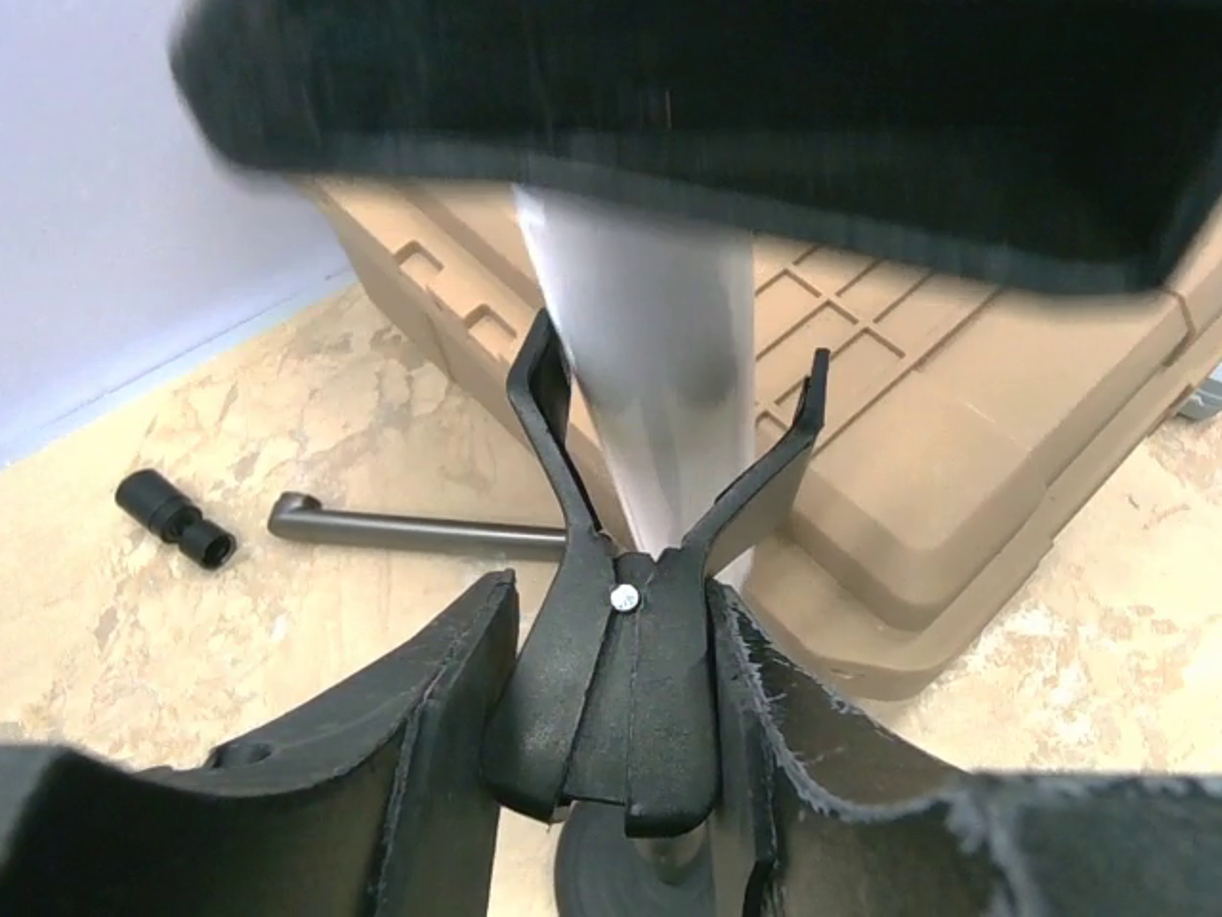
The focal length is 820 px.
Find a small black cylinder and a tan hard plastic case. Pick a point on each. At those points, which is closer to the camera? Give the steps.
Small black cylinder: pixel (157, 505), depth: about 46.3 cm
Tan hard plastic case: pixel (999, 390), depth: about 25.4 cm
Depths: 25.4 < 46.3
Answer: tan hard plastic case
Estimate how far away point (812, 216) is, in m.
0.065
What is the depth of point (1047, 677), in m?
0.424
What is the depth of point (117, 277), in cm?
50.4
